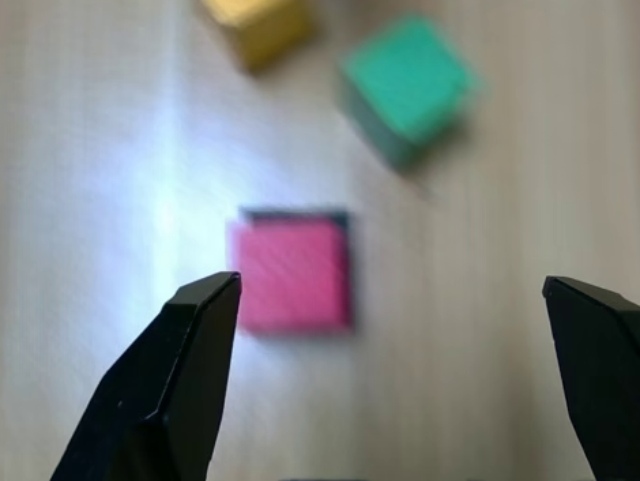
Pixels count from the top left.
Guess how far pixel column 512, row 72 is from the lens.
It's 0.243 m away.
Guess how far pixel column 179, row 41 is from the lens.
It's 0.253 m away.
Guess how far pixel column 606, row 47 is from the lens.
It's 0.243 m away.
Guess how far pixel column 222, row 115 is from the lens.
It's 0.245 m away.
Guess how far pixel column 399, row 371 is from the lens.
It's 0.220 m away.
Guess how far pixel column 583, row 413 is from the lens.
It's 0.104 m away.
